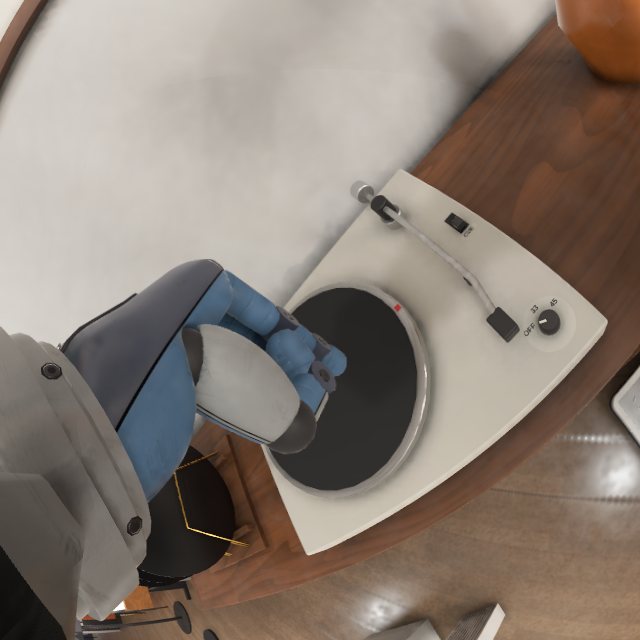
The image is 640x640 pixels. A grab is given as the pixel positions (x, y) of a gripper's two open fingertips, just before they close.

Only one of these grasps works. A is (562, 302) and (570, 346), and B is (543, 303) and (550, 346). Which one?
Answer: B

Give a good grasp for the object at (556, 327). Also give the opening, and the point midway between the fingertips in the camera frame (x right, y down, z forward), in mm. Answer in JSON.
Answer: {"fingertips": [[545, 300], [551, 348]], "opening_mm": 49, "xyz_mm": [217, 4, 250]}

